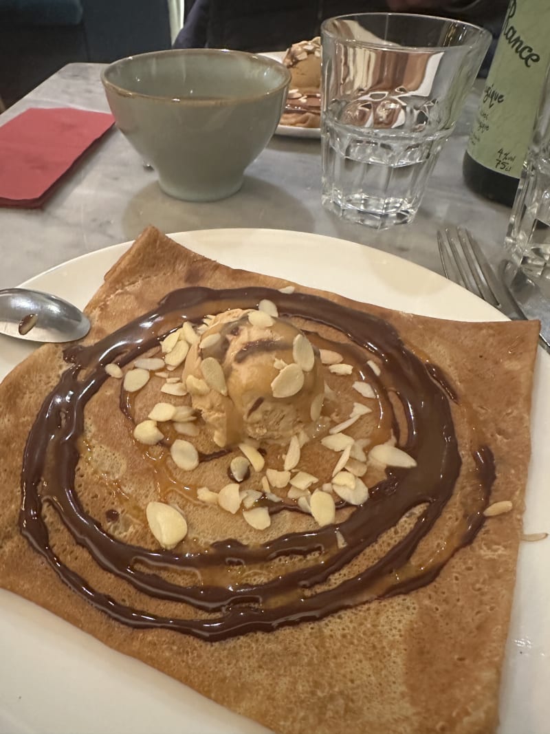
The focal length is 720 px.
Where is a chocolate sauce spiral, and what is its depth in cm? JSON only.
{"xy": [229, 551], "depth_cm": 24.7}
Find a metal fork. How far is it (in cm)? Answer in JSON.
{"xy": [474, 270], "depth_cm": 35.2}
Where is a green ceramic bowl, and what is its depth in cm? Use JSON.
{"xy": [198, 114], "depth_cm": 35.8}
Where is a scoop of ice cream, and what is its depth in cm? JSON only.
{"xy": [254, 378], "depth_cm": 26.5}
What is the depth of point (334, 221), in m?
0.409
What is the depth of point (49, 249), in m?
0.380
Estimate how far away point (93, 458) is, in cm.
27.0
